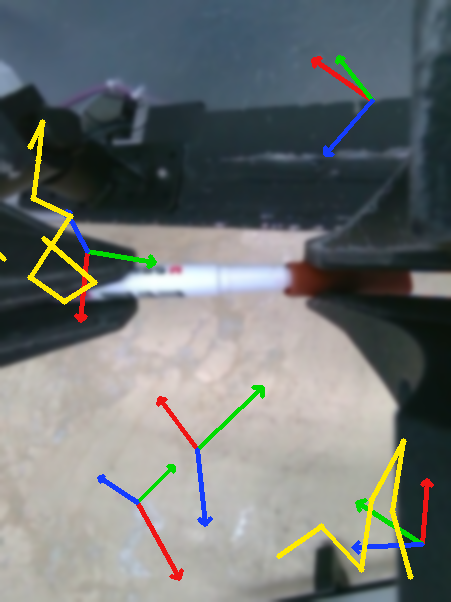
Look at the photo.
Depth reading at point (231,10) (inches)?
~16.7 inches

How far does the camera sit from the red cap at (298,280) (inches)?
~5.5 inches

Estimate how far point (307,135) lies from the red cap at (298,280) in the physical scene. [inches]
~10.8 inches

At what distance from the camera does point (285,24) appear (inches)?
~15.6 inches

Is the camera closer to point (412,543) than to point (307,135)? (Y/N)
Y

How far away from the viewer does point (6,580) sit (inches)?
~17.4 inches

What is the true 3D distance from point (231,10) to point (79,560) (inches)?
~20.6 inches

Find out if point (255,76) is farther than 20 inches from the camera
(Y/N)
N

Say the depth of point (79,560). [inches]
~16.3 inches

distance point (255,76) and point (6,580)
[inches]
~20.0 inches

